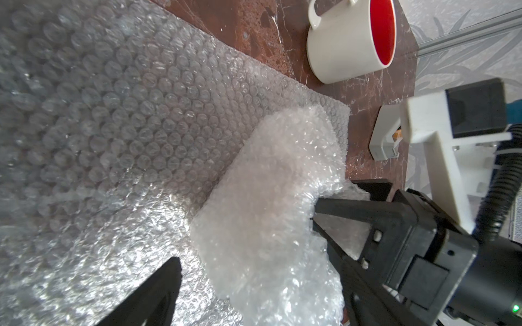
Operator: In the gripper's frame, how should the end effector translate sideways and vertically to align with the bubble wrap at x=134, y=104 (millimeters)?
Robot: Move the gripper 90mm to the left and 63mm up.
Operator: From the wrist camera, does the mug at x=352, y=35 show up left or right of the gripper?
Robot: Right for the mug at x=352, y=35.
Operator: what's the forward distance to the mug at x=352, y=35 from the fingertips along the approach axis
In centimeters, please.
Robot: Looks like 17.1cm.
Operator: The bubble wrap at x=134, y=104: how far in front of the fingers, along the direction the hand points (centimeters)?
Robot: Something like 7.3cm.
